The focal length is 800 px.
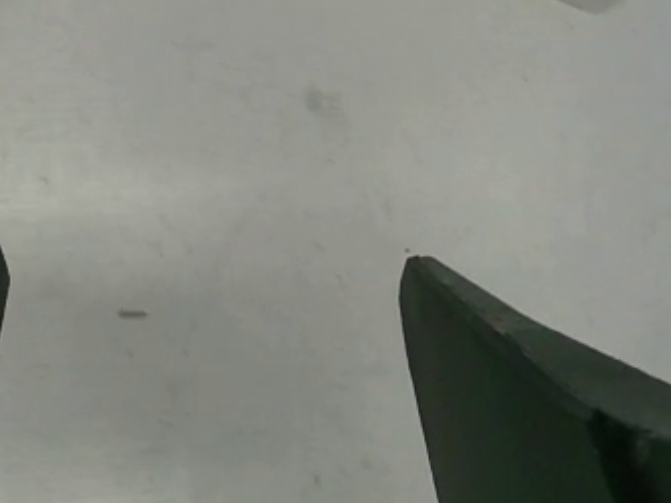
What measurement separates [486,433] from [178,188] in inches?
10.36

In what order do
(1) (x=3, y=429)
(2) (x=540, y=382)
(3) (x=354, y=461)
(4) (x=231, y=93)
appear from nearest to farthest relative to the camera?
(2) (x=540, y=382) < (1) (x=3, y=429) < (4) (x=231, y=93) < (3) (x=354, y=461)

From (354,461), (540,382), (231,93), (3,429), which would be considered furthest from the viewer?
(354,461)

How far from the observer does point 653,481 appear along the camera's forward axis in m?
0.067

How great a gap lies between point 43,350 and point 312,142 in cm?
15.1

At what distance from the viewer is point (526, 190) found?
0.406 meters

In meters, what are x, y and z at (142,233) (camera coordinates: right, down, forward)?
(-0.085, -0.008, 0.343)

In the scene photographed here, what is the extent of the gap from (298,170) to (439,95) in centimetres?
8.1

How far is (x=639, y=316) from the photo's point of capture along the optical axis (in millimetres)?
429

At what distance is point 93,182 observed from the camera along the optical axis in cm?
33.5

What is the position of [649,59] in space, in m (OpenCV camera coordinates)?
(0.162, -0.101, 0.430)

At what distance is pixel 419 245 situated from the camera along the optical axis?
38.8cm

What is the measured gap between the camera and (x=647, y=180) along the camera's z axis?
430mm

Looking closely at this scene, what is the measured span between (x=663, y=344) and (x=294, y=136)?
0.220 metres

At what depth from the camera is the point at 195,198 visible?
350 millimetres

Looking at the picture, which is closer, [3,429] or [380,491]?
[3,429]

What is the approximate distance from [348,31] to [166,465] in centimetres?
21.4

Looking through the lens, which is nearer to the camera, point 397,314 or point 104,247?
point 104,247

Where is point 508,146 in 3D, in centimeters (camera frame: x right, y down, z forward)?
(8.4, -5.2, 40.3)

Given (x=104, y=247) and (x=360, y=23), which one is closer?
(x=104, y=247)

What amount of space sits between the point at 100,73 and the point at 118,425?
15.3cm

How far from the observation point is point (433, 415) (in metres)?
0.132

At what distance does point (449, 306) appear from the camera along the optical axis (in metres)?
0.120
